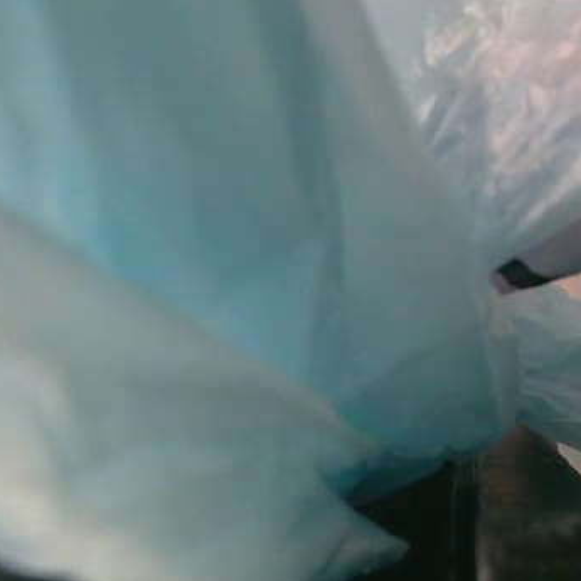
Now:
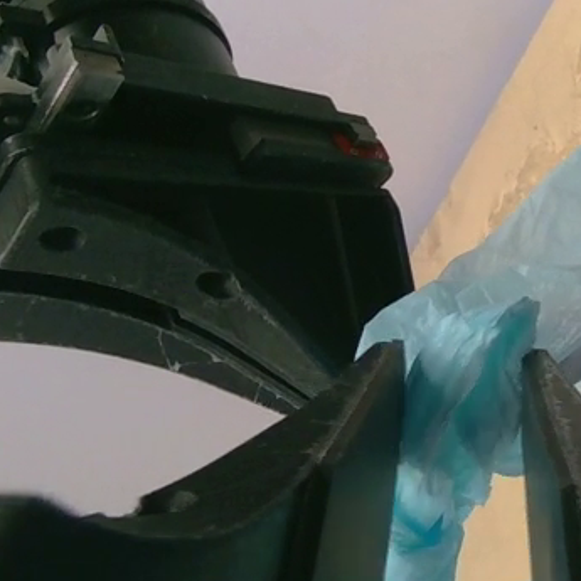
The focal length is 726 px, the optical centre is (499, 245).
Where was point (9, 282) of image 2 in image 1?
moved
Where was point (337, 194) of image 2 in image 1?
moved
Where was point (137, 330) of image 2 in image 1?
moved
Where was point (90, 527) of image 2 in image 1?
on the gripper
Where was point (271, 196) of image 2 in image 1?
out of view
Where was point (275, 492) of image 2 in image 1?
on the gripper
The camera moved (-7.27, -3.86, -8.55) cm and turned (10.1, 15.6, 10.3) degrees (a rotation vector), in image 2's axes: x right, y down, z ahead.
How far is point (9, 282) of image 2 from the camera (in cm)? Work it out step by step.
Same point in image 1: it moved, so can't triangulate
Depth by eye ≈ 15.0 cm
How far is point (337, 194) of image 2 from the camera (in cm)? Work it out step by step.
Same point in image 1: it moved, so can't triangulate
Depth by eye ≈ 19.4 cm
